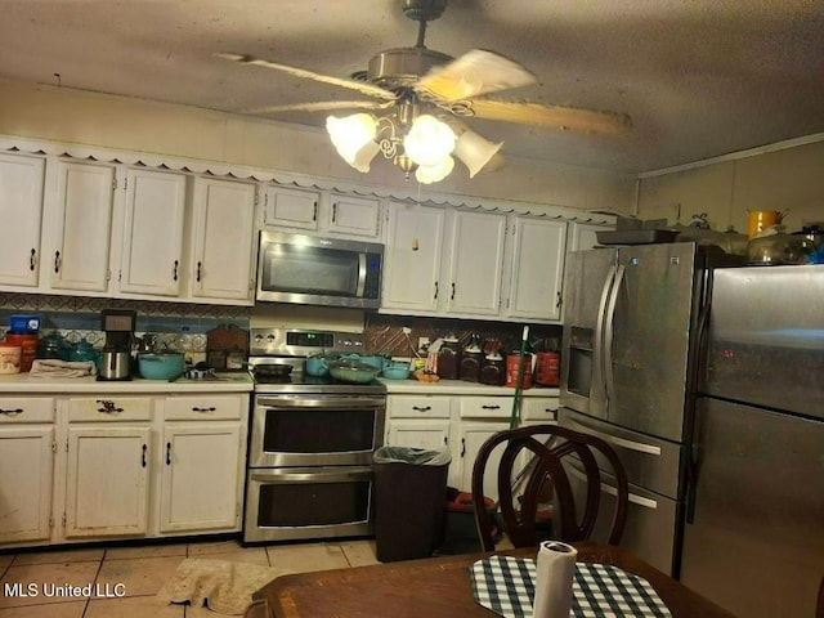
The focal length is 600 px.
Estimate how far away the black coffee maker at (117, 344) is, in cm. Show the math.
Edge pixels: (119, 309), (114, 381)
Physical span ≈ 36.7 cm
Span in the image = √((119 − 114)² + (381 − 309)²) = 72 px
Distance = focal length × physical span ÷ span in the image = 600 × 36.7 ÷ 72 = 305.8 cm
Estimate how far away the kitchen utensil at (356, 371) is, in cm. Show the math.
Edge pixels: (328, 369), (377, 374)
Physical span ≈ 28.3 cm
Span in the image = √((377 − 328)² + (374 − 369)²) = 49 px
Distance = focal length × physical span ÷ span in the image = 600 × 28.3 ÷ 49 = 346.5 cm
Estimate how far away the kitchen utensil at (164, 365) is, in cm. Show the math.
Edge pixels: (137, 365), (185, 365)
Physical span ≈ 24.9 cm
Span in the image = 185 − 137 = 48 px
Distance = focal length × physical span ÷ span in the image = 600 × 24.9 ÷ 48 = 311.2 cm
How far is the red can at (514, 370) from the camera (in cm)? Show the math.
Edge pixels: (513, 352), (513, 387)
Physical span ≈ 22.5 cm
Span in the image = 387 − 352 = 35 px
Distance = focal length × physical span ÷ span in the image = 600 × 22.5 ÷ 35 = 385.7 cm
